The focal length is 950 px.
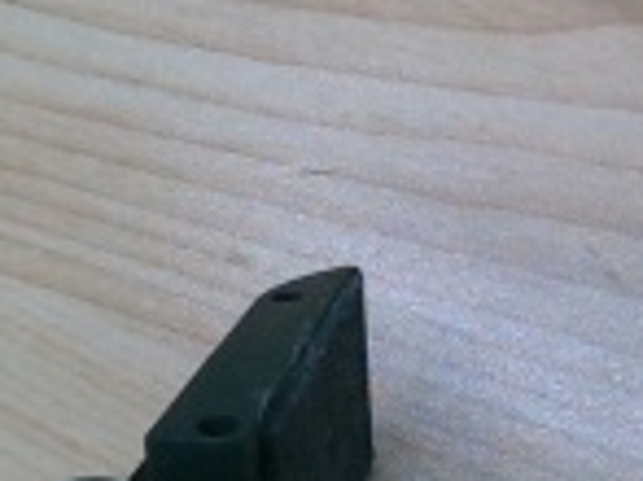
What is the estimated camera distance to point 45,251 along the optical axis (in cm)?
13.5

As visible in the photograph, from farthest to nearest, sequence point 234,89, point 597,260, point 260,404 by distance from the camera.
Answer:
point 234,89, point 597,260, point 260,404

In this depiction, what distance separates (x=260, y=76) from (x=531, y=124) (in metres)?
0.04

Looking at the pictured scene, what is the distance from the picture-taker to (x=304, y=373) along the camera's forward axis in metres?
0.08

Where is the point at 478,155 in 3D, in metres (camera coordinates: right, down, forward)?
(0.022, -0.012, 0.131)

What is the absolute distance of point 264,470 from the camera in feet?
0.23

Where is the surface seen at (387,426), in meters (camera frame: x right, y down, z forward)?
(0.008, 0.022, 0.112)

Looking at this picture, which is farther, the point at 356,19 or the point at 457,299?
the point at 356,19

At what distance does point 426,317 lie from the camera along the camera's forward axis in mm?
118

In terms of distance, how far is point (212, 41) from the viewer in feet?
0.50

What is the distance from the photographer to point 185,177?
0.453ft

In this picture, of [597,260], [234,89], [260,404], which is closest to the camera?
[260,404]

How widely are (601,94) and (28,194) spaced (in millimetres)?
80

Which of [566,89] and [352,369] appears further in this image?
[566,89]

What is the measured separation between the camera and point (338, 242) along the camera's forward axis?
12.7 cm

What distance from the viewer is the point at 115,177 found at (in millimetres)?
140

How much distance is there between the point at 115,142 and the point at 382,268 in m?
0.04

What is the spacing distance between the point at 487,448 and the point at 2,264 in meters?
0.07

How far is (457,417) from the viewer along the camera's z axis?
0.11 meters

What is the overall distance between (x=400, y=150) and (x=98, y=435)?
5.3 cm

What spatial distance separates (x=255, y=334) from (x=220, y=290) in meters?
0.04

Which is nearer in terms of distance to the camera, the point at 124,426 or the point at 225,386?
the point at 225,386

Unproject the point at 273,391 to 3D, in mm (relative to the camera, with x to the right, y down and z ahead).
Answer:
(-3, 11, 73)
